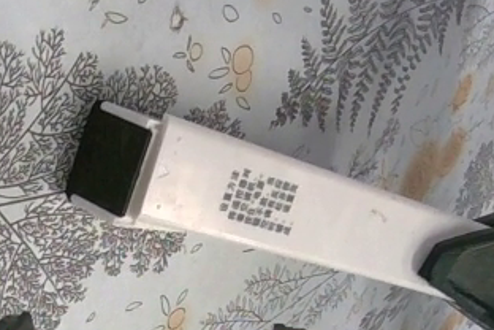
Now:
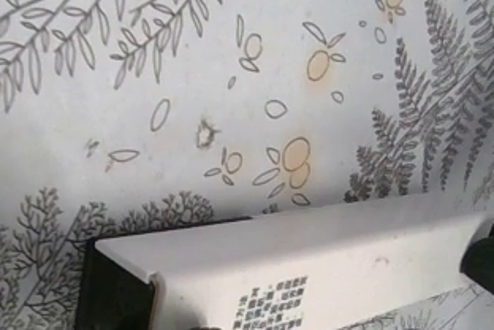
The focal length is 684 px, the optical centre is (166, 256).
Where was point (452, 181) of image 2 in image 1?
[358, 125]
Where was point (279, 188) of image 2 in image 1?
[228, 86]
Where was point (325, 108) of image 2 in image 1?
[267, 25]
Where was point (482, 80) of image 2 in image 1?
[385, 38]
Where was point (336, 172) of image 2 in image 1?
[271, 86]
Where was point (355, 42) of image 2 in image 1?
out of view
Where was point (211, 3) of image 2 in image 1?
out of view
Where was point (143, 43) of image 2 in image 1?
out of view
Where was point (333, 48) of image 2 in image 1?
out of view
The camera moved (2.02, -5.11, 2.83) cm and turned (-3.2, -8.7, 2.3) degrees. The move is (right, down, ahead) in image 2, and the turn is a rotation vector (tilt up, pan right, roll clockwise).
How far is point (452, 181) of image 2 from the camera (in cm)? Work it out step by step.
In image 1: (358, 125)
Lens distortion: small
Corrected for the turn = (358, 125) rotated by (3.2, 8.7, -2.3) degrees = (473, 66)
Parallax in y = 66 - 181 = -115 px
Pixels from centre = 66 - 256 = -190 px
Depth = (focal length × move down - pixels from centre × move ahead) / parallax = (684 × (-5.11) - (-190) × 2.83) / (-115) = (-3495.24 - (-537.7)) / (-115) = -2957.54 / (-115) = 25.7 cm
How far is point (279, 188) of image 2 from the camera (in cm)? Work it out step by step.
In image 1: (228, 86)
Lens distortion: small
Corrected for the turn = (228, 86) rotated by (3.2, 8.7, -2.3) degrees = (329, 35)
Parallax in y = 35 - 188 = -153 px
Pixels from centre = 35 - 256 = -221 px
Depth = (focal length × move down - pixels from centre × move ahead) / parallax = (684 × (-5.11) - (-221) × 2.83) / (-153) = (-3495.24 - (-625.43)) / (-153) = -2869.81 / (-153) = 18.8 cm
